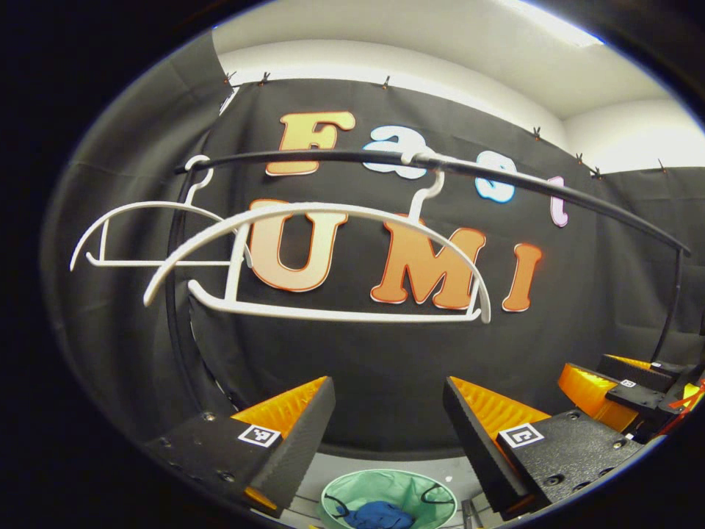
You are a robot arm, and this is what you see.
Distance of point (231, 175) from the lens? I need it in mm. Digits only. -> 782
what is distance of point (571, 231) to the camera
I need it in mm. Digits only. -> 687
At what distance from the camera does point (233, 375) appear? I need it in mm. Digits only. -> 826
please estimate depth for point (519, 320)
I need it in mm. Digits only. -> 708
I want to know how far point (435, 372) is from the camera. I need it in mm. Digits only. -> 723
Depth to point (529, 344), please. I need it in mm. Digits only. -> 706
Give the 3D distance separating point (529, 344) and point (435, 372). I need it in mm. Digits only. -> 433
